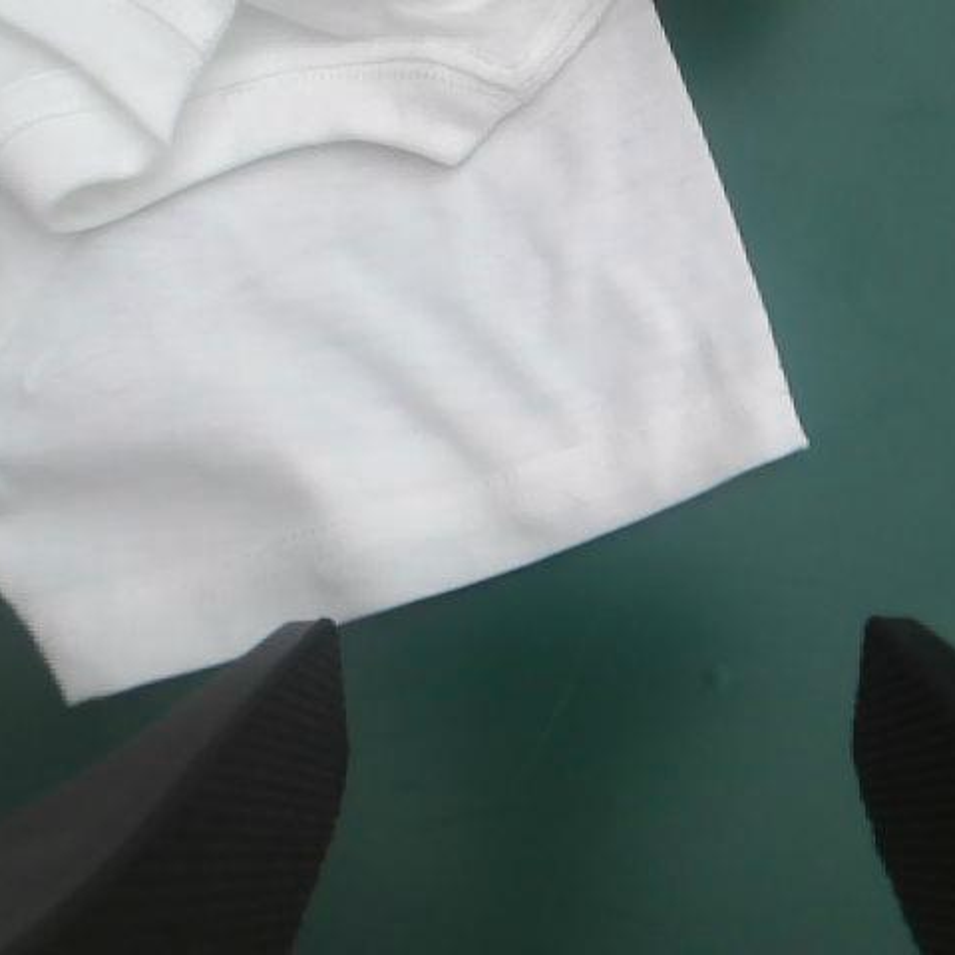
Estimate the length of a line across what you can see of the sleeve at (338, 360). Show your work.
Physical span ~ 11.3 cm
Edges: (276, 162), (414, 599)
Span in pixels = sqrt((414 - 276)**2 + (599 - 162)**2) = 458 px
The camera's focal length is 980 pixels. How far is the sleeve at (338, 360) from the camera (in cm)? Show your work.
Distance = focal length * physical span / span in pixels = 980 * 11.3 / 458 = 24.2 cm
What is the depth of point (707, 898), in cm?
23.0
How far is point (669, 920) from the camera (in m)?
0.229
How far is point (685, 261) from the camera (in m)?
0.250
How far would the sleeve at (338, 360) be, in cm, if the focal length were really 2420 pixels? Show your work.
Distance = focal length * physical span / span in pixels = 2420 * 11.3 / 458 = 59.7 cm
